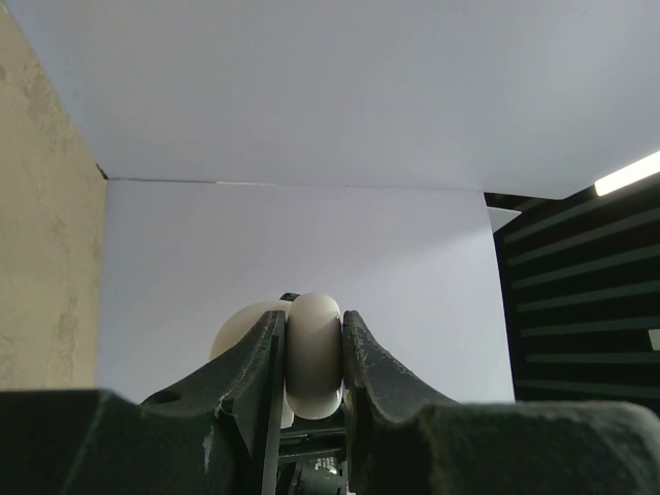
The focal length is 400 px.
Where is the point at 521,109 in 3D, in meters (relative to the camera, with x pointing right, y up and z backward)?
(0.345, 0.262, -0.737)

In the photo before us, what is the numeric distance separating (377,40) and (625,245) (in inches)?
74.79

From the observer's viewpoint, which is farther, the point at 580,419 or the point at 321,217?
the point at 321,217

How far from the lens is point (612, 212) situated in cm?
193.8

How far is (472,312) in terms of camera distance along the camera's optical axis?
39.48 inches

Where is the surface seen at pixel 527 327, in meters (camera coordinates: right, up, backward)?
(1.197, -0.475, -2.482)

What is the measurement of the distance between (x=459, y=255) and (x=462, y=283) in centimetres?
7.3

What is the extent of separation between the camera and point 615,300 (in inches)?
76.71

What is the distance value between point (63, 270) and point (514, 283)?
8.362 feet

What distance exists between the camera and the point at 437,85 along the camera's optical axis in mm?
650

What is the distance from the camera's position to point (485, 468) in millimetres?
30

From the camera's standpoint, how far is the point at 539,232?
2.362 meters

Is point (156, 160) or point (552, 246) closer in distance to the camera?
point (156, 160)

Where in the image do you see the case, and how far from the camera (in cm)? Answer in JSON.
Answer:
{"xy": [311, 361], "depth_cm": 12.9}

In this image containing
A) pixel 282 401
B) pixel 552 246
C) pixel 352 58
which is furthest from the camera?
pixel 552 246

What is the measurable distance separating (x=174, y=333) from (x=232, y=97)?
451 mm

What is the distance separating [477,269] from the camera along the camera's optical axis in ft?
3.431

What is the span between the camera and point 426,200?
105.1 centimetres
